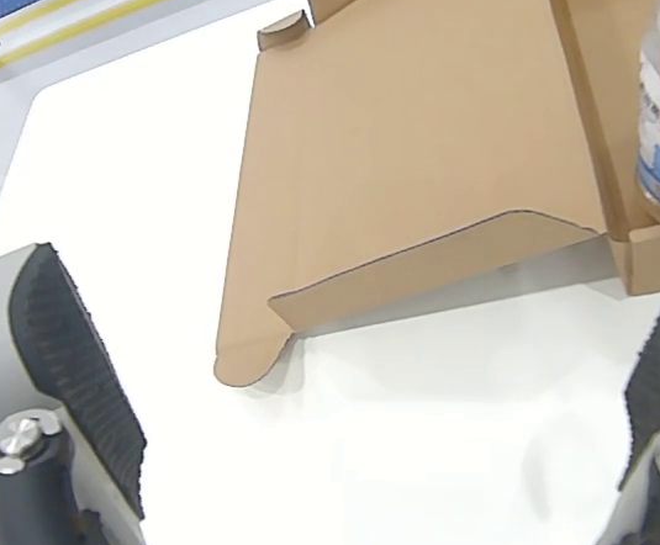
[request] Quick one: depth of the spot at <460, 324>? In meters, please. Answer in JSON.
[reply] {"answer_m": 0.36}
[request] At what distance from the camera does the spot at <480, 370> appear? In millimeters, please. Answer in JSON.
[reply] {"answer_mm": 343}
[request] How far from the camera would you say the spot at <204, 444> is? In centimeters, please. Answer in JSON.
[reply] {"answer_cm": 40}
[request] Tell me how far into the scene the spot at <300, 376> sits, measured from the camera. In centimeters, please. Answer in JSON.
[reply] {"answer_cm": 39}
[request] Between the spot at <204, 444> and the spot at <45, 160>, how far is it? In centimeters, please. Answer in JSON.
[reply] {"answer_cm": 40}
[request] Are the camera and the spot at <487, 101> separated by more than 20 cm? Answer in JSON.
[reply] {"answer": true}
